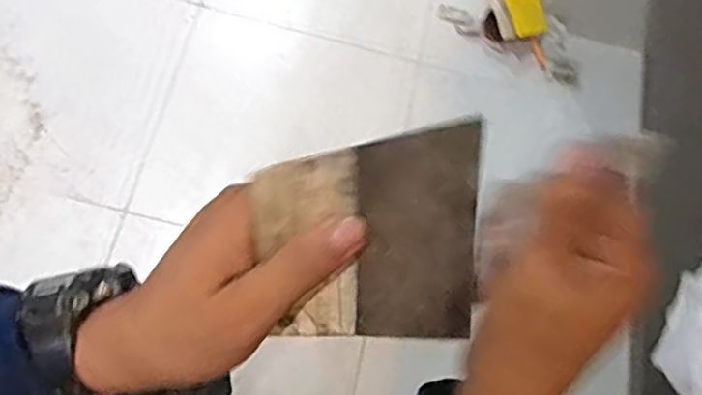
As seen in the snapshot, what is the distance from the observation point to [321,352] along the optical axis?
1.453 meters

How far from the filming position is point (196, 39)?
1789 millimetres

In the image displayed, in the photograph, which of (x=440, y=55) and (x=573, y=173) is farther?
(x=440, y=55)

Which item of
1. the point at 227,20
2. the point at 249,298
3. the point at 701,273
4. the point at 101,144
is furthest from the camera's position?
the point at 227,20

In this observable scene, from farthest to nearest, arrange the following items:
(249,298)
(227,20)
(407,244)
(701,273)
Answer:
(227,20) → (701,273) → (407,244) → (249,298)

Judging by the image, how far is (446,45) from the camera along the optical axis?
1860mm

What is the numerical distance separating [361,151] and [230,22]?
166.2 cm

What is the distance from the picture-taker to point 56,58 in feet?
5.538

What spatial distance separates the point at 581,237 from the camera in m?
0.294

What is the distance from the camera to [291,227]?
0.281m

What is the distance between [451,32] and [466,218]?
1650 millimetres

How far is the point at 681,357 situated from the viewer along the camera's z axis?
2.573 feet

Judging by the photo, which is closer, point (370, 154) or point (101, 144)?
point (370, 154)

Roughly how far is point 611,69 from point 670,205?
1078 millimetres

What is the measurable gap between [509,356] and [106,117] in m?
1.531

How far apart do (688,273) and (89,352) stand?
2.494 ft

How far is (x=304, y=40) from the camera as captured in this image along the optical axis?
1.835 metres

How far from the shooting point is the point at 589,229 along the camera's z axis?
11.56 inches

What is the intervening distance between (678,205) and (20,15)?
5.325 ft

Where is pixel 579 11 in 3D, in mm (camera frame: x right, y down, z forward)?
(616, -503, 1776)

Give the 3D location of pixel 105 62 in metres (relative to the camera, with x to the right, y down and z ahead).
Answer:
(-0.635, -0.351, 1.692)

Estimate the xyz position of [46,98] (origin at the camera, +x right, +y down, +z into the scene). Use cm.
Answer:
(-75.8, -24.6, 162.6)
